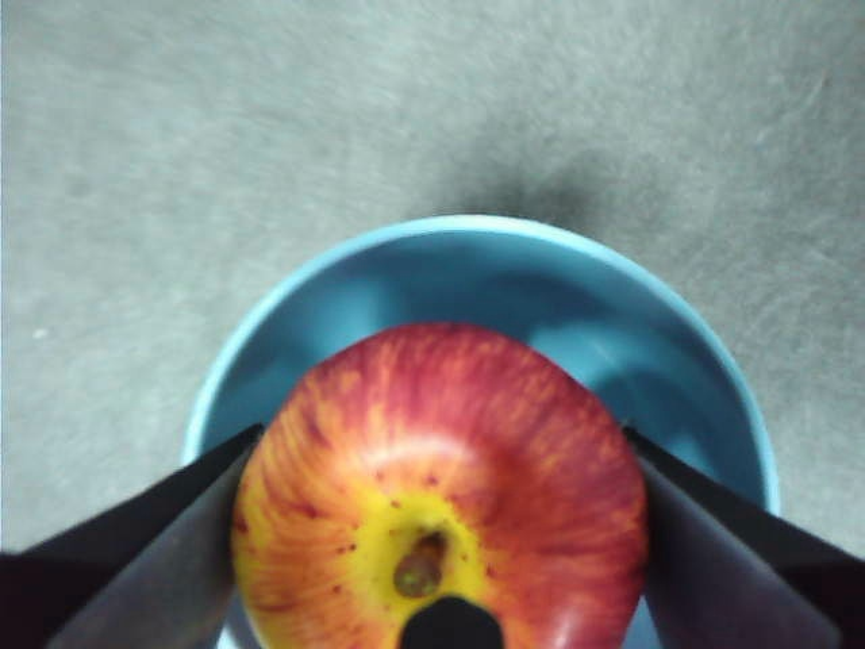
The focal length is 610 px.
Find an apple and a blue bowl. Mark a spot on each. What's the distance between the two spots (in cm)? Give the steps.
Apple: pixel (434, 465), depth ≈ 8.7 cm
Blue bowl: pixel (535, 283), depth ≈ 14.7 cm
Gap in the image plane ≈ 3.8 cm
Depth gap = 14.7 − 8.7 = 6.0 cm
Straight-line distance = √(gap in the image plane² + depth gap²) = √(3.8² + 6.0²) = 7.1 cm
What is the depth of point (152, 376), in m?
0.194
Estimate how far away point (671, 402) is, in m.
0.139
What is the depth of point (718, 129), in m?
0.168
